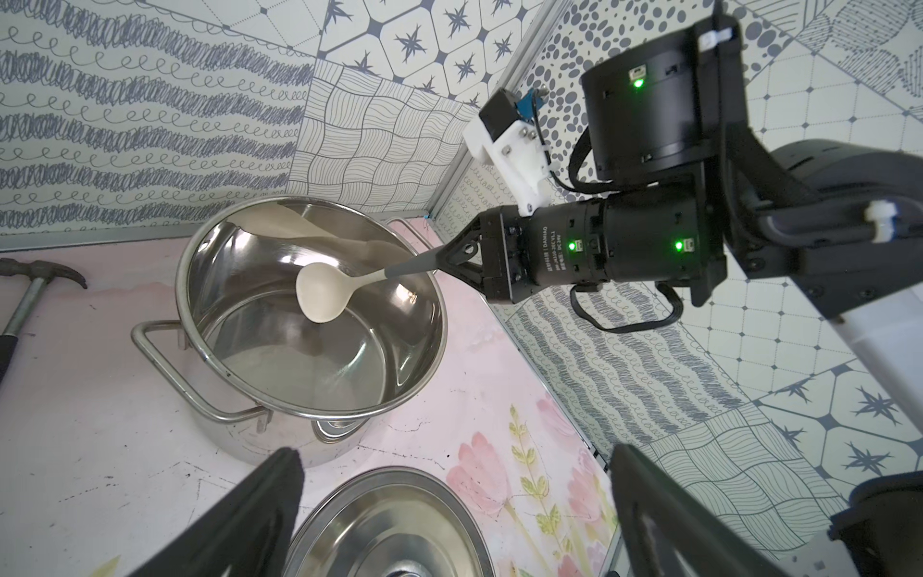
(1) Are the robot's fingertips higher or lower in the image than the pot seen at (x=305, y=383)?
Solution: lower
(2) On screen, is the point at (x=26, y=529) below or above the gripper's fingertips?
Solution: below
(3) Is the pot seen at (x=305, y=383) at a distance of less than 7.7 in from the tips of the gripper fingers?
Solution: no
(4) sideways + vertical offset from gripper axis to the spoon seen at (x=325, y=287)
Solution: 7.0 in to the left / 4.7 in down
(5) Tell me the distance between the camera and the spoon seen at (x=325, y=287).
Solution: 17.5 in
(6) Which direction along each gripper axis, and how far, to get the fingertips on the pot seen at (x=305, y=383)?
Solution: 7.8 in to the left / 8.7 in down / 10.4 in forward
